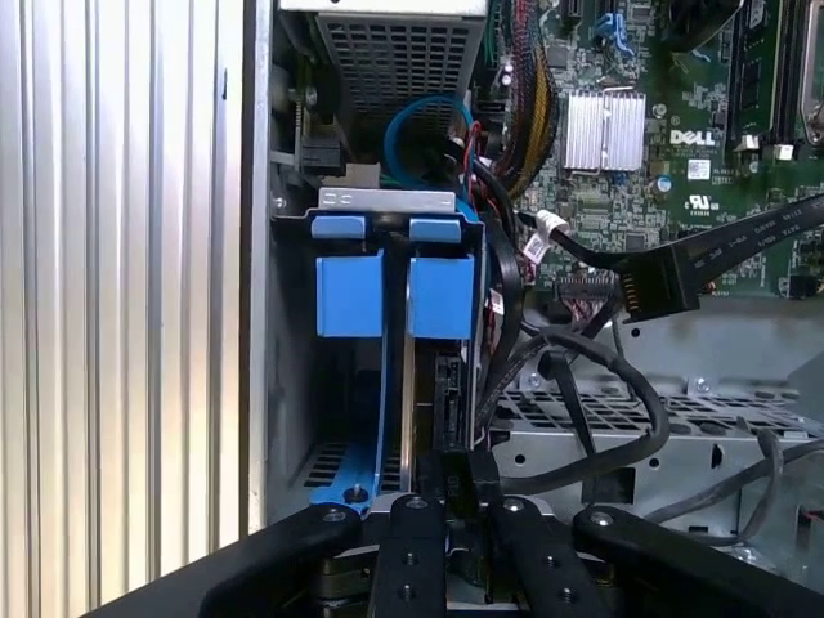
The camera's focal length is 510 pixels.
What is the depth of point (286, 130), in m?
0.17
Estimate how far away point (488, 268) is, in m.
0.20
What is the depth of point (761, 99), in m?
0.27
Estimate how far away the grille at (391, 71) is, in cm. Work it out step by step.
Actual size ≈ 4.9 cm
Edge pixels: (338, 69), (471, 74)
Apparent size = sqrt((471 - 338)^2 + (74 - 69)^2) = 133 px
Depth = focal length * actual size / apparent size = 510 * 4.9 / 133 = 18.8 cm
